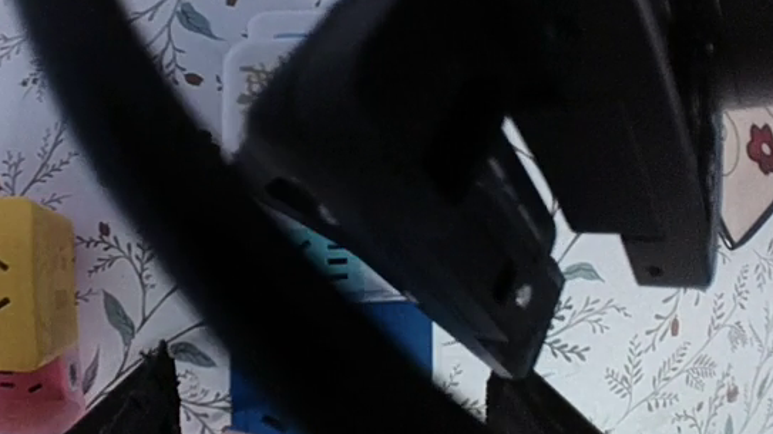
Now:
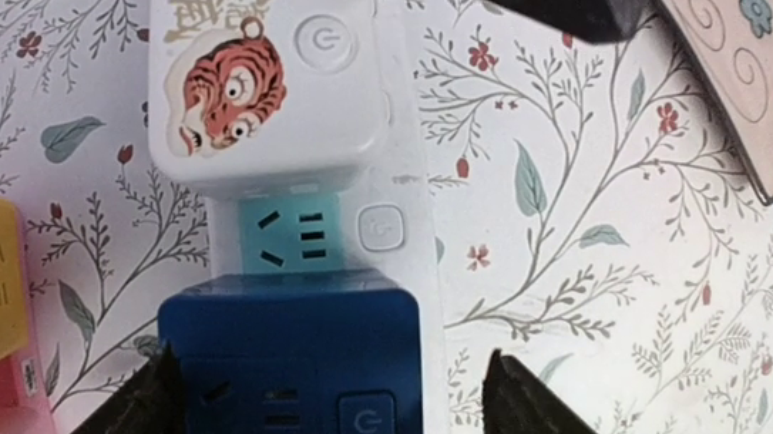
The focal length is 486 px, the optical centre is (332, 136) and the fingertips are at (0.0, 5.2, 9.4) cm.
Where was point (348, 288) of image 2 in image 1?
[369, 299]
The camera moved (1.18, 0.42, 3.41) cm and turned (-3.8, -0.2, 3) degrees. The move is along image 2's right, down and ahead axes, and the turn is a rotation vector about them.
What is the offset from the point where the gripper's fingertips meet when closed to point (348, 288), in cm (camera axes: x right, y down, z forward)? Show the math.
Match in image 1: (369, 299)
Lens distortion: too large to triangulate
Estimated depth ≈ 10.5 cm
Right of the camera = (x - centre x) · depth / focal length = (348 - 332) · 10.5 / 486 = 0.3 cm
Down from the camera = (y - centre y) · depth / focal length = (288 - 136) · 10.5 / 486 = 3.3 cm
From the fingertips = (right, down, depth) - fingertips = (0.3, 3.3, 10.5) - (0.0, 5.2, 9.4) = (0.3, -1.9, 1.1) cm
Would closing now pinch that exact spot? no
